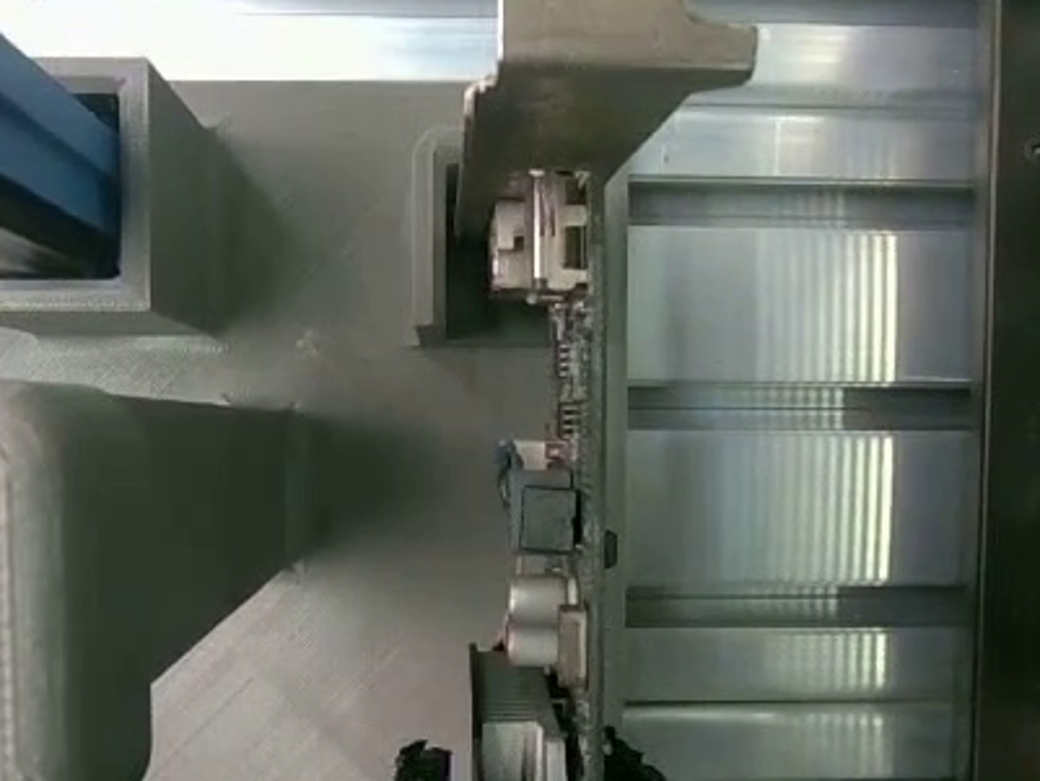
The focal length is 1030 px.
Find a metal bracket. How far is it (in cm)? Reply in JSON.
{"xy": [605, 50], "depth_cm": 7.9}
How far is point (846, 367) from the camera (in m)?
0.201
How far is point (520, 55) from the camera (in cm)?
7.9
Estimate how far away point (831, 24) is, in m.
0.198
